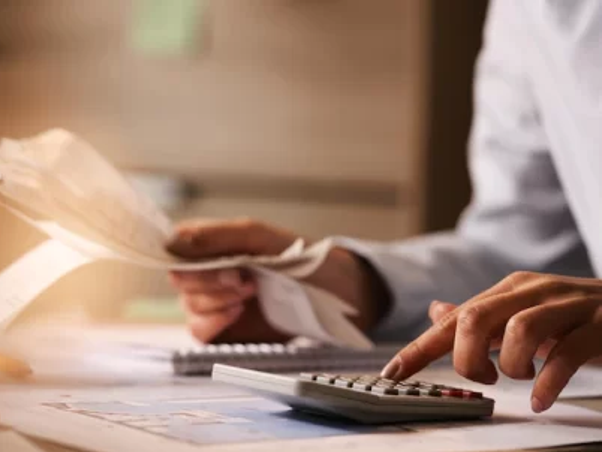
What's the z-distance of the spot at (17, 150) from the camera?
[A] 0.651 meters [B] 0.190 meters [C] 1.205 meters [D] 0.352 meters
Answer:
C
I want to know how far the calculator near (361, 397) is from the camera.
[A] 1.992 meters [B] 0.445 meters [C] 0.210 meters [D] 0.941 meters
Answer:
D
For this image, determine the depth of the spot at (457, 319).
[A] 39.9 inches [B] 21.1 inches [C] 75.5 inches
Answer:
A
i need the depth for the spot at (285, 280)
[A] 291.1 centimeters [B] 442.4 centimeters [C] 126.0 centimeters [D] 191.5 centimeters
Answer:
C
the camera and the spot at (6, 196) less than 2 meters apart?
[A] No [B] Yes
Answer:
B
